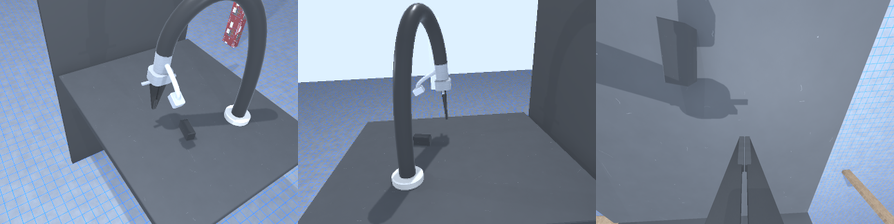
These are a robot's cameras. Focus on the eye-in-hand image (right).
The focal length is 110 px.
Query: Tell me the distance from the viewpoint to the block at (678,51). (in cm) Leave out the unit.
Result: 12.1
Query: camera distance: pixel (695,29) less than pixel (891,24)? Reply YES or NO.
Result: YES.
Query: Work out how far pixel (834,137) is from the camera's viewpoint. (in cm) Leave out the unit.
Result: 22.5
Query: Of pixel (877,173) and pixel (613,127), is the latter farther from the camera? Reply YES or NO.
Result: NO.
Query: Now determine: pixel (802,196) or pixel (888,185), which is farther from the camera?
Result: pixel (888,185)
